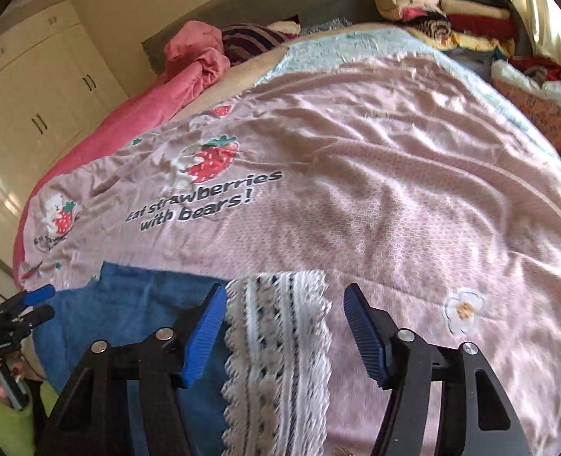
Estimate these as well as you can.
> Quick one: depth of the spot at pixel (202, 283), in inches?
7.2 in
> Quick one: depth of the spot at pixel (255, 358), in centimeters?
12.7 cm
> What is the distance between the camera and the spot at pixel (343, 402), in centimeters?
10.7 cm
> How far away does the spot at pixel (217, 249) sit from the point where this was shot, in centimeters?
22.5 cm
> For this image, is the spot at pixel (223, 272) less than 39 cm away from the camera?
yes
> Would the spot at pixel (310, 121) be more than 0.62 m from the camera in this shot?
no
